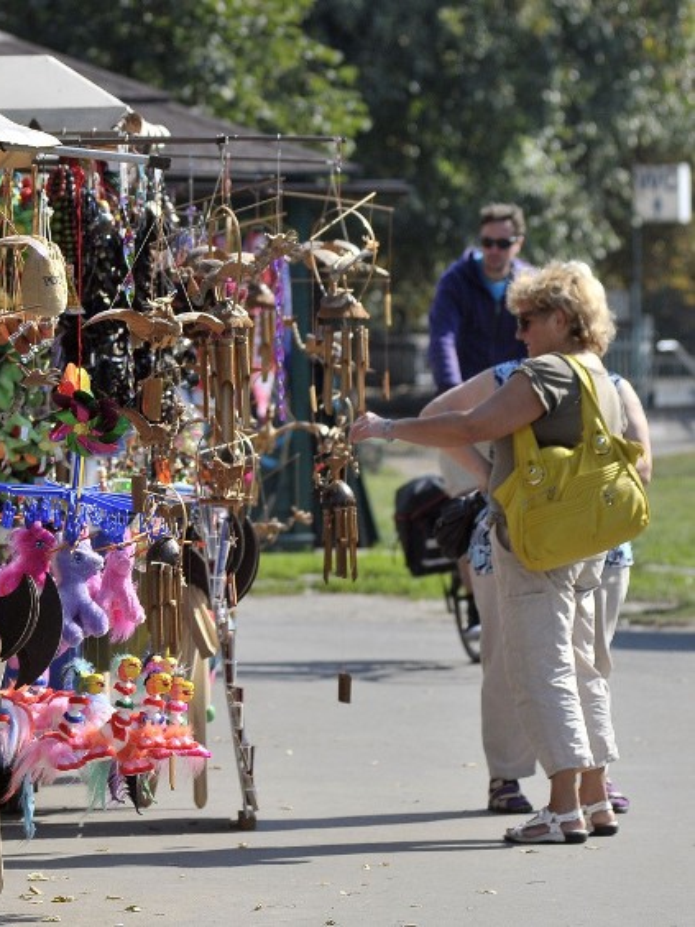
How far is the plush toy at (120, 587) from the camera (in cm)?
1460.9
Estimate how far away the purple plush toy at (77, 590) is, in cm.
1432.8
